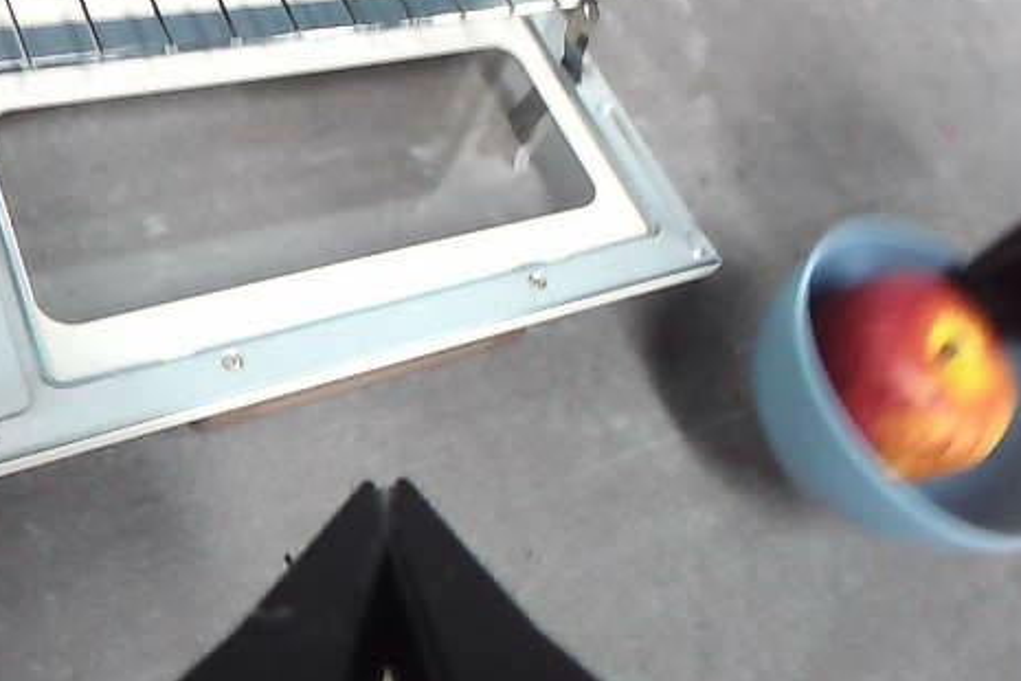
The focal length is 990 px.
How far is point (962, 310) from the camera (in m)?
0.38
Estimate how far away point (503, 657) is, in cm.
7.9
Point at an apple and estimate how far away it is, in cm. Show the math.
Position in the image: (914, 359)
Endpoints: (878, 277), (965, 469)
Apparent size = sqrt((965 - 878)**2 + (469 - 277)**2) = 211 px
True size ~ 7.9 cm
Distance from the camera = focal length * true size / apparent size = 990 * 7.9 / 211 = 37.1 cm
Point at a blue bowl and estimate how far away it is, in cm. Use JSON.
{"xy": [1002, 506], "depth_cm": 37.7}
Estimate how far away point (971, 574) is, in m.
0.42
